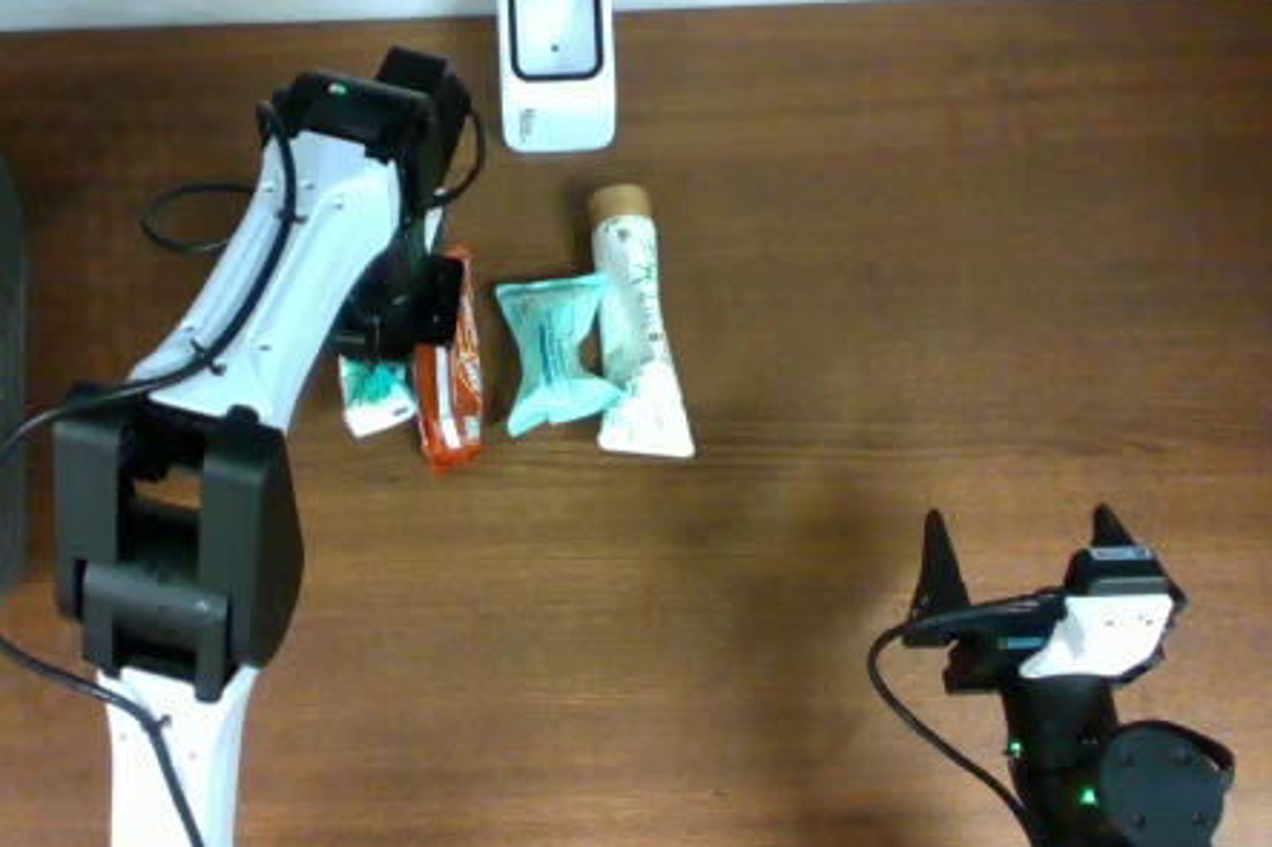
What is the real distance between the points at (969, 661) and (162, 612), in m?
0.423
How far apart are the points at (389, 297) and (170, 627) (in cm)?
27.8
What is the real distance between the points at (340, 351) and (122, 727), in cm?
29.9
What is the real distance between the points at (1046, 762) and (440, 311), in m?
0.431
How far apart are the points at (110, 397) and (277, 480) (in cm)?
7.5
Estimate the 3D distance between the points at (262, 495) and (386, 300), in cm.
27.8
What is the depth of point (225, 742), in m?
0.625
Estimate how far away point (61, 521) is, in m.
0.546
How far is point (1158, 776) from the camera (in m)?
0.601
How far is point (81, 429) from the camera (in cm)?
52.6
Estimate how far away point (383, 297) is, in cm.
77.6
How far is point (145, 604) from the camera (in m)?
0.558
